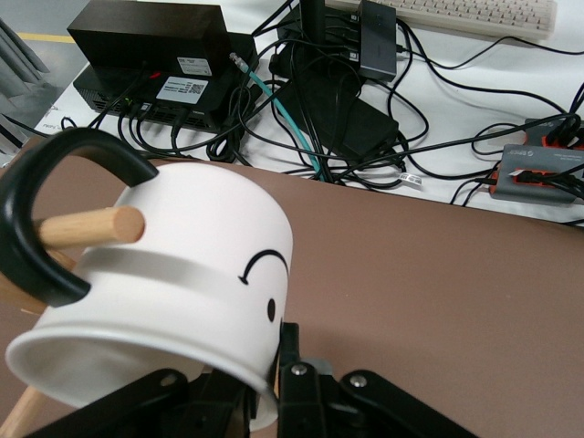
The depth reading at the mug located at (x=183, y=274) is 11.2 centimetres.
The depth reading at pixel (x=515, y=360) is 36.1 centimetres.
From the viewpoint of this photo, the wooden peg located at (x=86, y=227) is 9.2 centimetres away.
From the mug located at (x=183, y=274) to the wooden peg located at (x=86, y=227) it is 3.1 centimetres.
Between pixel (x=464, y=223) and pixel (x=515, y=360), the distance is 16.2 centimetres.
